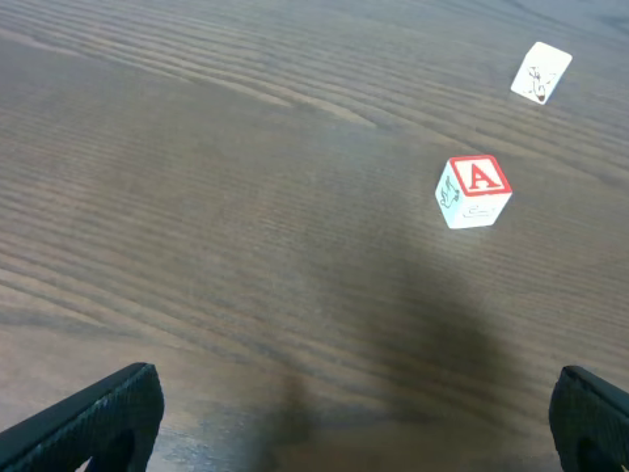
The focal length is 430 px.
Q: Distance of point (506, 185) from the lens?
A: 22.7 centimeters
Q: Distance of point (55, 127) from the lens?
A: 27.7 centimeters
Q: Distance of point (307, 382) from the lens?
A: 19.5 centimeters
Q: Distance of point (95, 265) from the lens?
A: 22.5 centimeters
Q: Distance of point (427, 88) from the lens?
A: 32.1 centimeters
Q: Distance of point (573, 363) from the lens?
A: 20.2 centimeters
